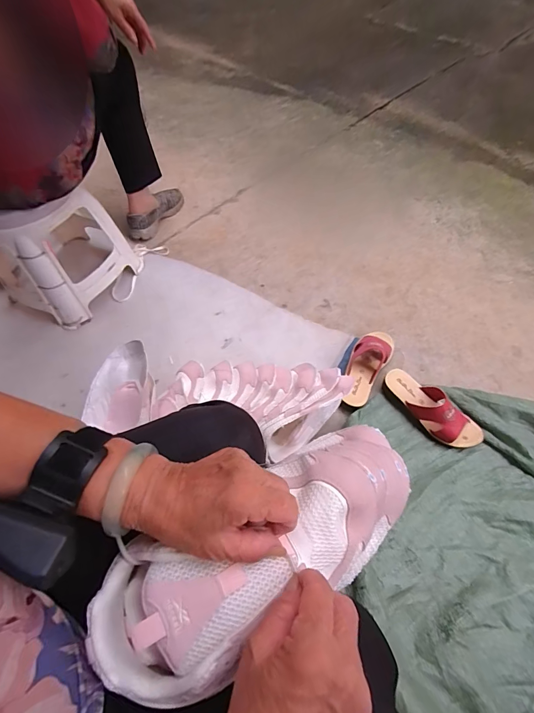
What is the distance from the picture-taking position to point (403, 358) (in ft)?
2.929

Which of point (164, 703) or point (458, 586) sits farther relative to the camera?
point (458, 586)

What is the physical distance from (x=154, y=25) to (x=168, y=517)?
2.409 metres

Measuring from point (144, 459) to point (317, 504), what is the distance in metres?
0.141

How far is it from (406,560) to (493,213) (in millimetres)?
1095

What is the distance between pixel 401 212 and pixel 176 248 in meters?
0.753

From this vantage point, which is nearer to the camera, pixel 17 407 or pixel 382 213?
pixel 17 407

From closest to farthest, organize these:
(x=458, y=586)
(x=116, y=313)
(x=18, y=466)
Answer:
(x=18, y=466)
(x=458, y=586)
(x=116, y=313)

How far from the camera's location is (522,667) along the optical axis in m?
0.577

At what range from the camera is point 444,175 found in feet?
4.255

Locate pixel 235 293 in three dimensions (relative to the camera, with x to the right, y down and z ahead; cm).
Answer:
(-8.8, -17.7, 100.8)

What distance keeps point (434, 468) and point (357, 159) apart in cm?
119.4

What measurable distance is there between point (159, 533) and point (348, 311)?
0.816 metres

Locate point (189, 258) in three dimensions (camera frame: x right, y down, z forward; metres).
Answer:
(-0.233, -0.295, 1.081)

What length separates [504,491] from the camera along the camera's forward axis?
72.1cm

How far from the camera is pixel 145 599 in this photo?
0.252m

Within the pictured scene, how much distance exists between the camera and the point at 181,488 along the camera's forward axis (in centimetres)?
25.2

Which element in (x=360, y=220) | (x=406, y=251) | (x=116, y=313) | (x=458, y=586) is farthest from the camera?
(x=360, y=220)

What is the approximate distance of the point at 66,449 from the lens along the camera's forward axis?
0.248 metres

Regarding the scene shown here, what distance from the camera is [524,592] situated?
614mm

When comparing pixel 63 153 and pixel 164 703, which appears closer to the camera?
pixel 164 703

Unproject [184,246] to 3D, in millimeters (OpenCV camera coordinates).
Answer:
(-252, -336, 1099)

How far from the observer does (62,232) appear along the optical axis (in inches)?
42.46
